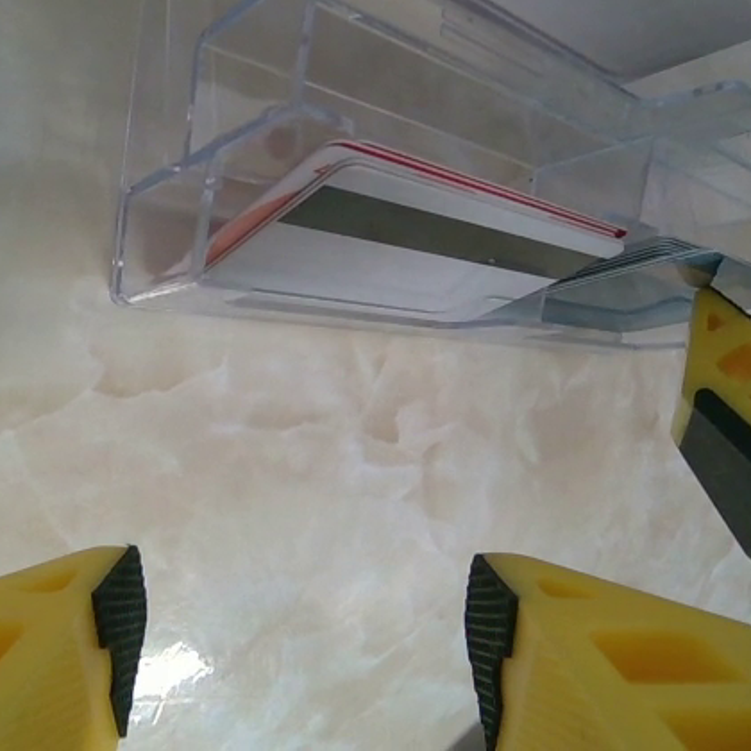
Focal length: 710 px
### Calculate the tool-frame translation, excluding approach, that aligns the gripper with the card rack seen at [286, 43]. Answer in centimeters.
0.5 cm left / 6.0 cm up.

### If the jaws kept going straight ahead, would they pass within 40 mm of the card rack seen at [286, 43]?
No.

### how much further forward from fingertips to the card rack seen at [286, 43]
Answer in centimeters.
Approx. 10.1 cm.

